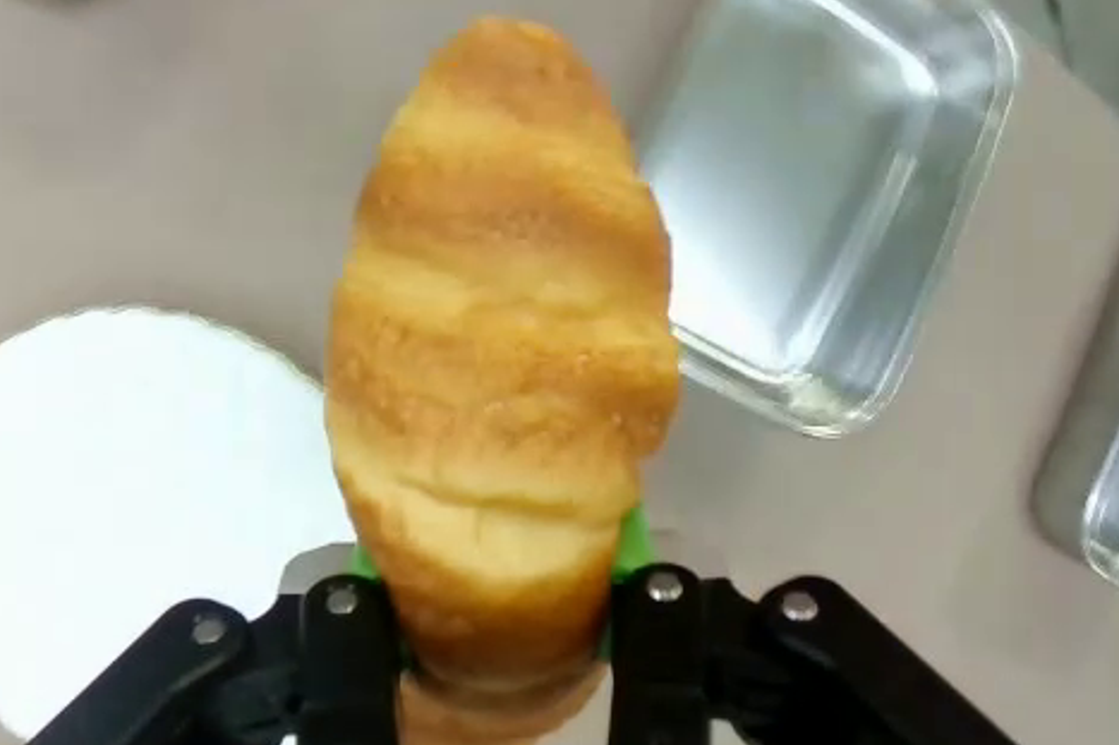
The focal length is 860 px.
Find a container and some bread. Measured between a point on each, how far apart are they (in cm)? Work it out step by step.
Container: at (823, 132), depth ≈ 34.2 cm
Bread: at (501, 348), depth ≈ 10.3 cm
Offset in the image plane ≈ 16.3 cm
Depth offset = 34.2 − 10.3 = 23.9 cm
Total distance = √(offset in the image plane² + depth offset²) = √(16.3² + 23.9²) = 28.9 cm
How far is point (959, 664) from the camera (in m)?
0.351
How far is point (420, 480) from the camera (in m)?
0.102
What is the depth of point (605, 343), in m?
0.106
